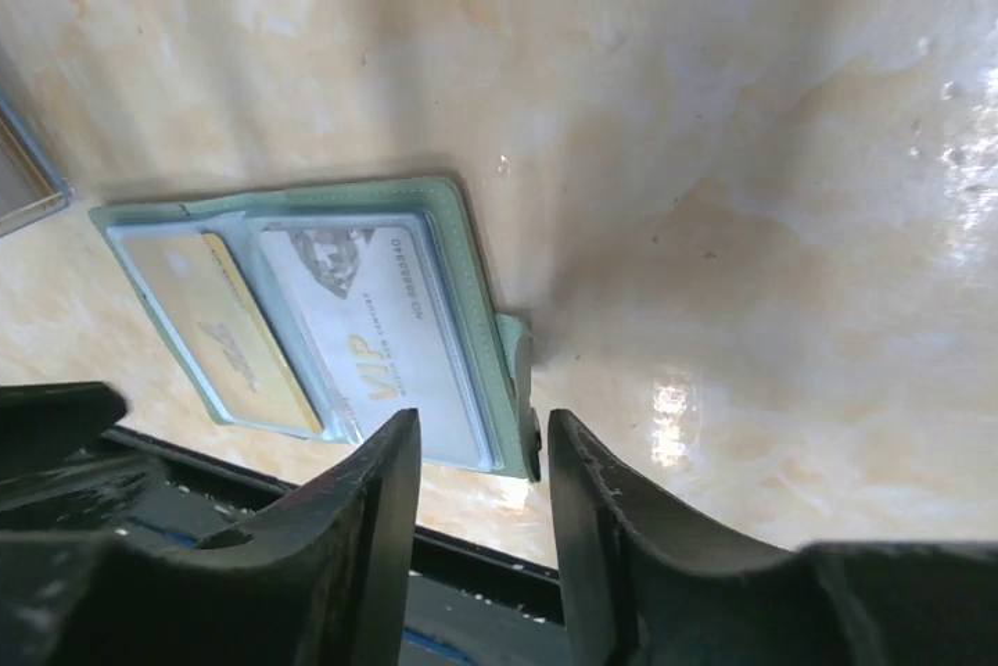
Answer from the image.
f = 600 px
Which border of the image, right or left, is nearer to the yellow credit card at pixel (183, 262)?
left
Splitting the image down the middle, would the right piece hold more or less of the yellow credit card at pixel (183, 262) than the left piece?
less
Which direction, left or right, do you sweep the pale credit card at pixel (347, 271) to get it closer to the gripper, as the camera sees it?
right
